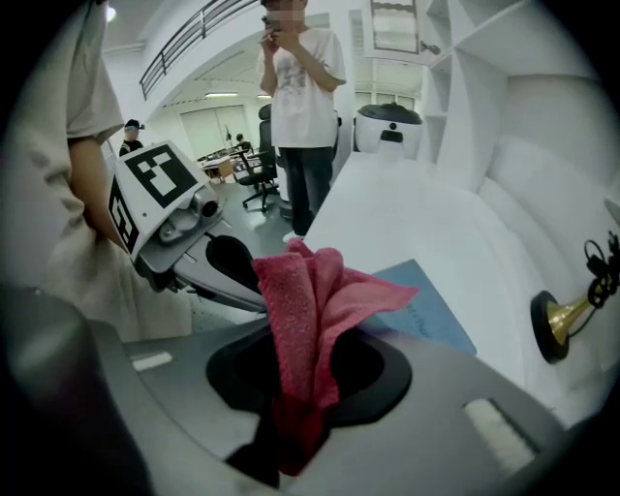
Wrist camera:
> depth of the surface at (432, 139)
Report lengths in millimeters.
Somewhere near 492mm.
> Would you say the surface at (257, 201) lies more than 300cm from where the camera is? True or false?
false
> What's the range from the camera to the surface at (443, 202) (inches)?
12.7in or so.
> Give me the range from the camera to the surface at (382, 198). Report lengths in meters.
Maybe 0.336m.
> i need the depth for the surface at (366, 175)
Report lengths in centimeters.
I'd say 44.7cm.
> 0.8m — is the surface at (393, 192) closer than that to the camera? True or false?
true
